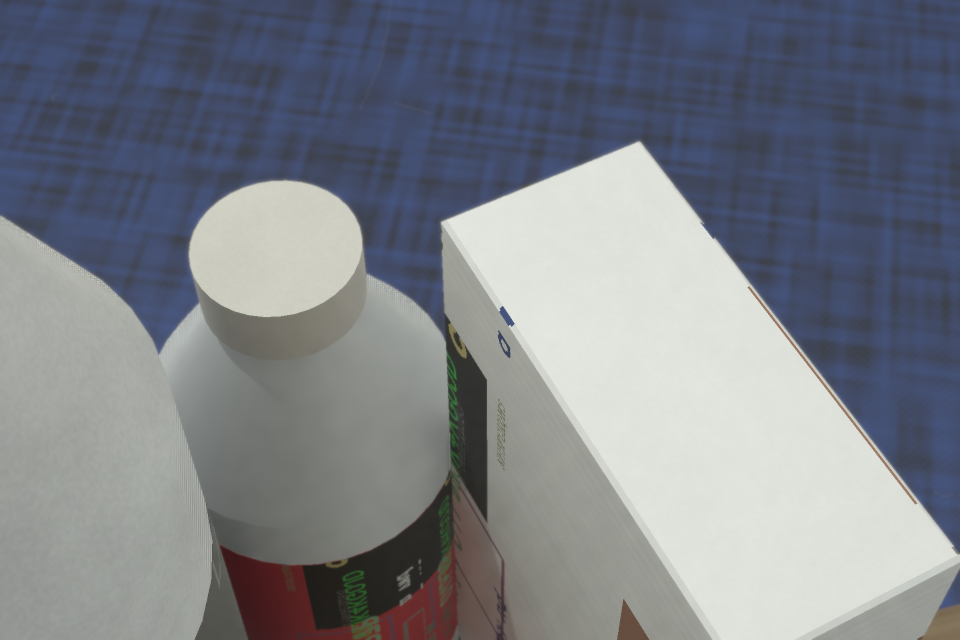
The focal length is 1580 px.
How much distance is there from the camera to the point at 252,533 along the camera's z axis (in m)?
0.297

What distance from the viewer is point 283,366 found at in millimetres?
279

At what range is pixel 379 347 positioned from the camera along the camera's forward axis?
29.0cm

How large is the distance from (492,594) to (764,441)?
0.115 meters

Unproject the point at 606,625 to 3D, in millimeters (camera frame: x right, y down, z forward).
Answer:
(21, 50, 257)

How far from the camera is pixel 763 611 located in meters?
0.213

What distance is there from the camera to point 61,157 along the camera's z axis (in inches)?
19.12

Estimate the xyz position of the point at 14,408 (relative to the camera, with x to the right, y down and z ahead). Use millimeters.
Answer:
(-54, 10, 182)

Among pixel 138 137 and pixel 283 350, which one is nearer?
pixel 283 350

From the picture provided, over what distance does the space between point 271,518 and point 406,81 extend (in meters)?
0.240

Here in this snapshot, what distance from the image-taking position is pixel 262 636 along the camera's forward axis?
0.338 metres

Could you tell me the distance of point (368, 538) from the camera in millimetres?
303

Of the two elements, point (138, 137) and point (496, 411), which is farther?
point (138, 137)

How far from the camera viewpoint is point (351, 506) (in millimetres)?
293

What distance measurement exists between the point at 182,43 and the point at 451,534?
0.788 feet

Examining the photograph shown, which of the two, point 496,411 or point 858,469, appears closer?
point 858,469

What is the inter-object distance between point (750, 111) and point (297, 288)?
262 millimetres
